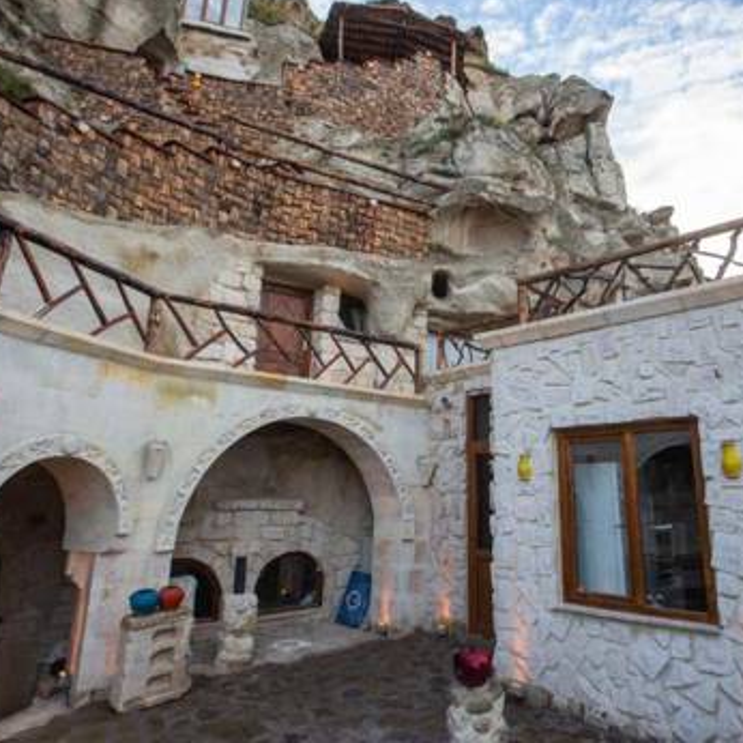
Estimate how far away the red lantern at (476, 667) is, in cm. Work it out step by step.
Edges: (473, 646), (473, 688)
True size ≈ 25.8 cm
Size in the image = 688 − 646 = 42 px
Focal length ≈ 550 px
Depth = focal length × true size ÷ size in the image = 550 × 25.8 ÷ 42 = 337.9 cm
